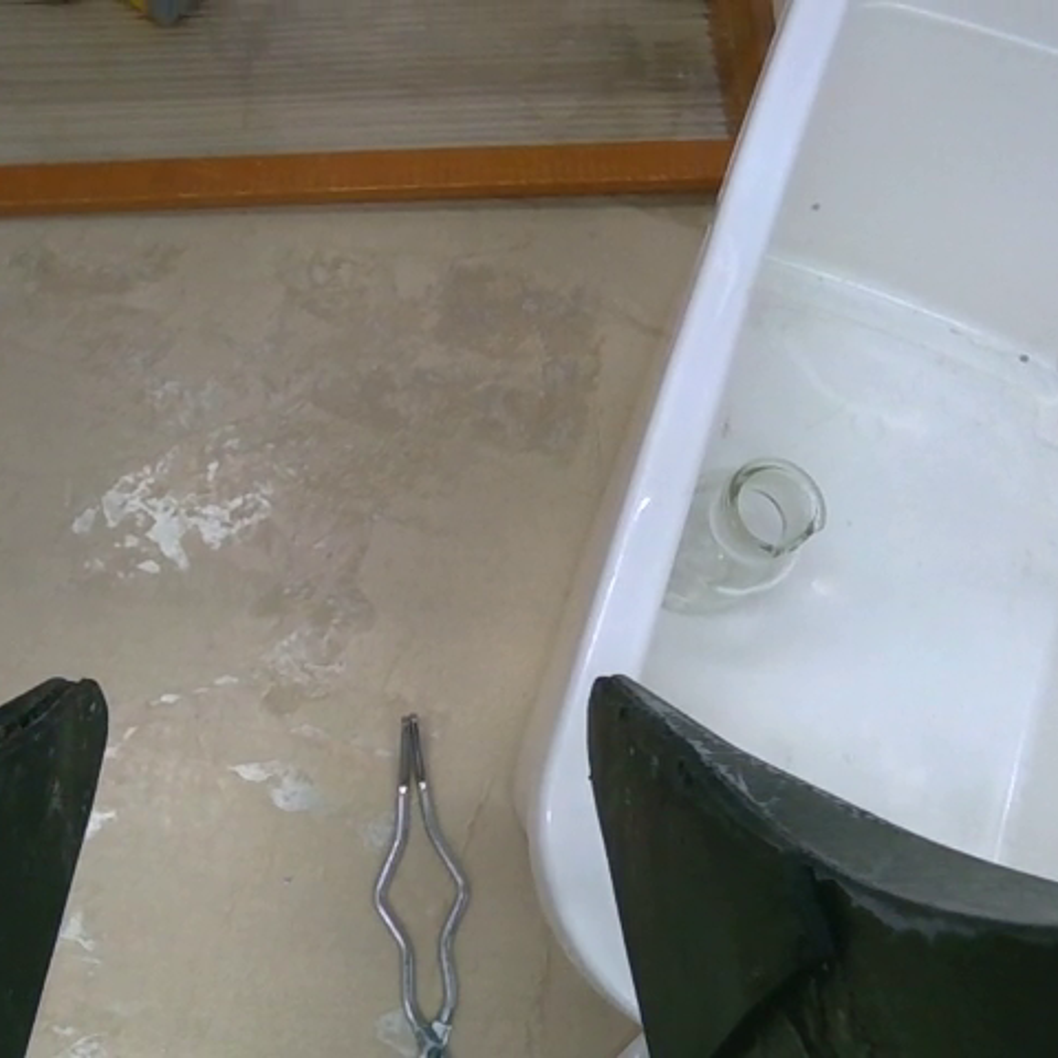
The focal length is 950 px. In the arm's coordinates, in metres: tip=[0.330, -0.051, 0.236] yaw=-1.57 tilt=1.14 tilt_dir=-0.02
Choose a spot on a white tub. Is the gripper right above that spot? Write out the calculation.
White tub: at (997, 325)
Where the gripper would land: (337, 771)
Offset right in the picture ≈ 0.287 m
Offset up in the picture ≈ 0.194 m
Picture right, in the arm's axes = (cos(yaw), sin(yaw)) = (cos(-1.57), sin(-1.57)) = (0.001, -1.000)
Picture up, in the arm's axes = (-sin(yaw), cos(yaw)) = (1.000, 0.001)
Move = offset right * picture right + offset up * picture up = 0.287 * (0.001, -1.000) + 0.194 * (1.000, 0.001) = (0.194, -0.287) m
Target = tip + move = (0.330, -0.051) + (0.194, -0.287) = (0.524, -0.338) m
Length of the move = sqrt(0.194^2 + (-0.287)^2) = 0.346 m
Lined up (within 0.02 m)? 0.346 >= 0.02, so no
